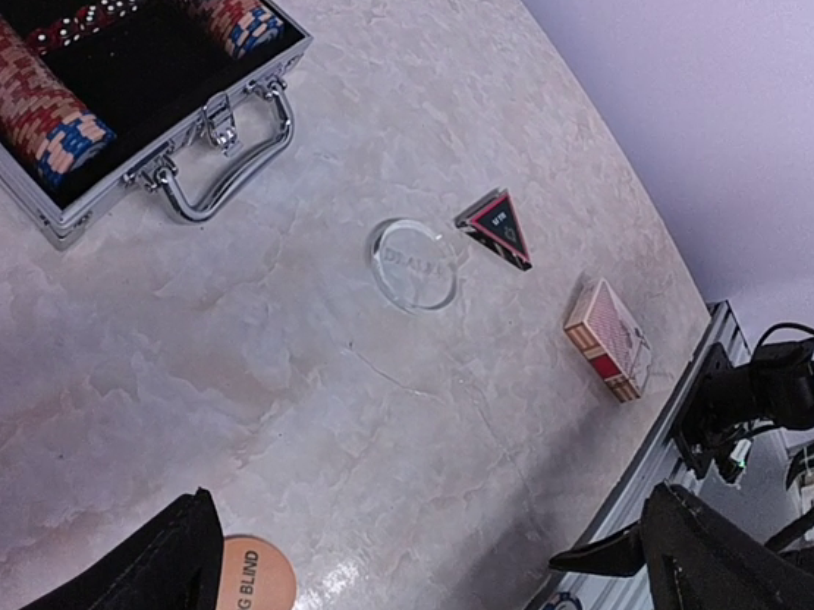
In this wrist-cam shot, is the red deck on the left or the right side of the fingers?
Right.
Question for the scene: gripper goes 140 millimetres ahead in its facing direction — is the red deck still beyond it? True or false?
True.
